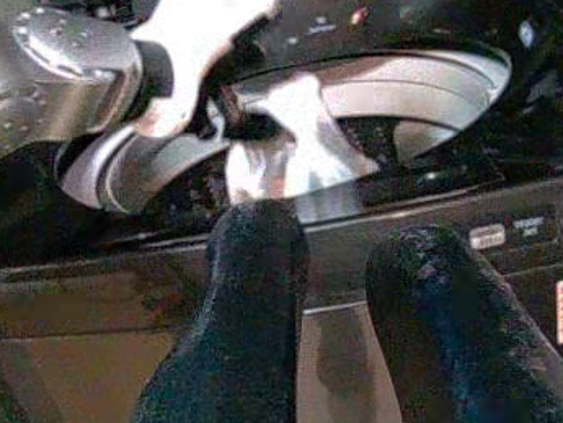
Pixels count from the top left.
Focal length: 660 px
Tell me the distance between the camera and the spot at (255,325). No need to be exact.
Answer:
Approx. 73 millimetres.
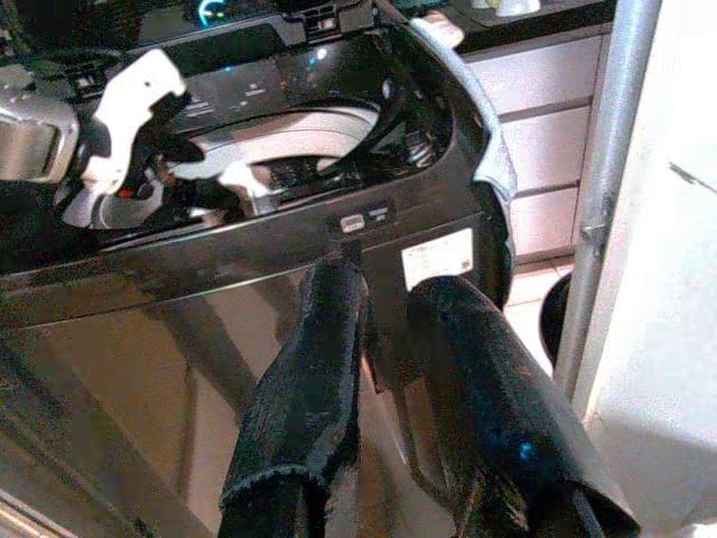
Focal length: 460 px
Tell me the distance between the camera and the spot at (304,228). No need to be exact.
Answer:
Approx. 372 millimetres.
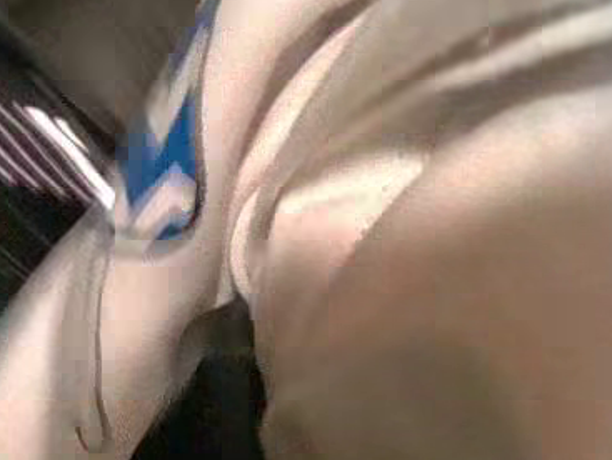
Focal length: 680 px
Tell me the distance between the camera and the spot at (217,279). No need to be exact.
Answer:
Approx. 94 millimetres.
